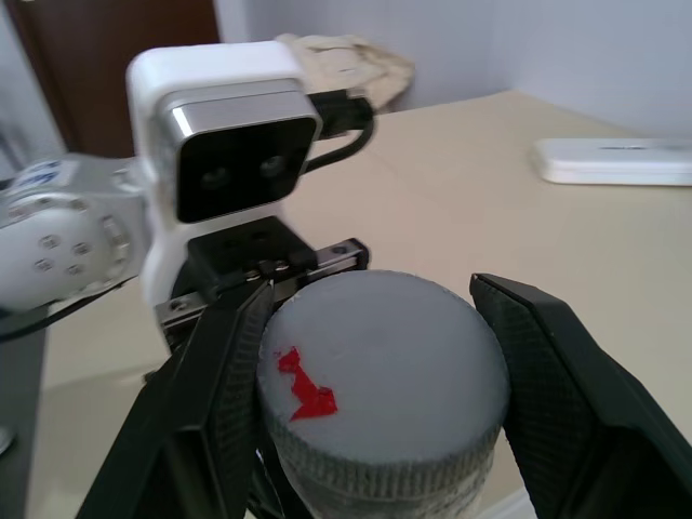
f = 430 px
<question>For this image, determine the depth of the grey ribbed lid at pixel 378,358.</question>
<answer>3.1 inches</answer>
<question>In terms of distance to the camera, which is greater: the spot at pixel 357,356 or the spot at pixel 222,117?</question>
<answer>The spot at pixel 222,117</answer>
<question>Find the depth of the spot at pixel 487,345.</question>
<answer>3.1 inches</answer>
